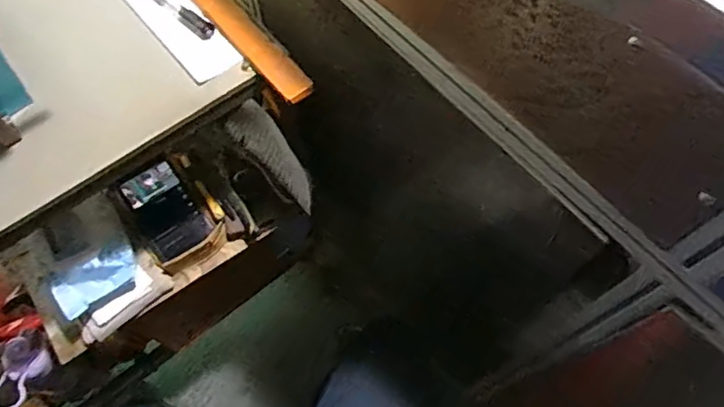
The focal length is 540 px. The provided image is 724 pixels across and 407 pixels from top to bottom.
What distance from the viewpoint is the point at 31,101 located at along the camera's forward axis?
0.558 metres

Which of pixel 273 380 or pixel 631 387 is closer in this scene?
pixel 631 387

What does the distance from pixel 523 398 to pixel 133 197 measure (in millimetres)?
546

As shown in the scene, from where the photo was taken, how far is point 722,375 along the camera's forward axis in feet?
1.657

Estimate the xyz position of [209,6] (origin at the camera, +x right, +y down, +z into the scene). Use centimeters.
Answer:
(-16.9, -21.7, 58.8)

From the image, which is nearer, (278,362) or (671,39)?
(671,39)

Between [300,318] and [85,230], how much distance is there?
599mm

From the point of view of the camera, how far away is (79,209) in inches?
27.89

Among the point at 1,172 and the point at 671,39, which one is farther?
the point at 1,172

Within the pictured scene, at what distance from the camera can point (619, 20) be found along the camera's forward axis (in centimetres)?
29.9

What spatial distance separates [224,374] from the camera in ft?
3.977

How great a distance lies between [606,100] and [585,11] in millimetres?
59

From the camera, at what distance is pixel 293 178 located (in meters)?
0.735

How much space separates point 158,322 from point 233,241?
12.47 inches

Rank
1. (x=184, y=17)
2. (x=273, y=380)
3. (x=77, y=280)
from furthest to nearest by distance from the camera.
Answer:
(x=273, y=380) > (x=77, y=280) > (x=184, y=17)

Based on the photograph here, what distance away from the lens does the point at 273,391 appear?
118.0cm

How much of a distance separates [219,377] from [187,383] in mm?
73

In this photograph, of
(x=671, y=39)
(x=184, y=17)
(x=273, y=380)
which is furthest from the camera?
(x=273, y=380)

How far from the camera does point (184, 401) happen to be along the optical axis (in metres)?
1.203

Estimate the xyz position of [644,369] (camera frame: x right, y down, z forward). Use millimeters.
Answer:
(288, 169, 558)

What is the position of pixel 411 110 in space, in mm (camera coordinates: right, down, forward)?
(97, -183, 1066)

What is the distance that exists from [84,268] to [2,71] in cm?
25.1

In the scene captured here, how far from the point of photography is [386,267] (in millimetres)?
1194
